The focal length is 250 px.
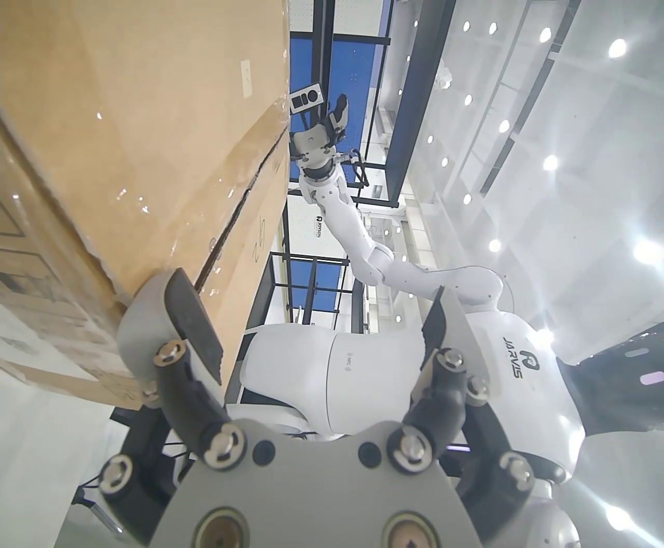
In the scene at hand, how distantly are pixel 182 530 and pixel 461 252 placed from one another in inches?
237.62

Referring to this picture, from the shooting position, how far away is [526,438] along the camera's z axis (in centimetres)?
33.5

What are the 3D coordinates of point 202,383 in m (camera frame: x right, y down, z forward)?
(-0.034, 0.031, 0.073)

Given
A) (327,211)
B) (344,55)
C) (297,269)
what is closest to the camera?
(327,211)

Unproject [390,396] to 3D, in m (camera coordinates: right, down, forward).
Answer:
(0.132, 0.211, 0.440)

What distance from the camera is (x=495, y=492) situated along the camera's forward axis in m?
0.057

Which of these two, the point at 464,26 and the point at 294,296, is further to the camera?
the point at 464,26

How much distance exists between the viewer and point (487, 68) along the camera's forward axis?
4.357 m

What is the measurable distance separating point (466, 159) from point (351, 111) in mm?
3975

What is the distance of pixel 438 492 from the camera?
0.048m

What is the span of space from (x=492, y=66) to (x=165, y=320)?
665.1 cm

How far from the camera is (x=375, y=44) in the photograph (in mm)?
2127

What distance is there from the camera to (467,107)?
491.4cm

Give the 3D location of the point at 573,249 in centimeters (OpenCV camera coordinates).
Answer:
(387.2, -43.2, 351.6)

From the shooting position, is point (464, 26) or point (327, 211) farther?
point (464, 26)

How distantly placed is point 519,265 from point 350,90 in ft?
13.836

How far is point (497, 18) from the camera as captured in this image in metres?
3.935

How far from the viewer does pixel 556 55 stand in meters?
3.384

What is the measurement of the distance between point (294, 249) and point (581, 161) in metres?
4.443

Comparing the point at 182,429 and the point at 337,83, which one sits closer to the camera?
the point at 182,429

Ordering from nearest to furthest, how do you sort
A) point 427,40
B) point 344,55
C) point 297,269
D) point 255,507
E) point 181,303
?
point 255,507
point 181,303
point 427,40
point 344,55
point 297,269

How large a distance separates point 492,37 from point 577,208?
3.521 metres

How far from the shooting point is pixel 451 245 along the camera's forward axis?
5.317 meters
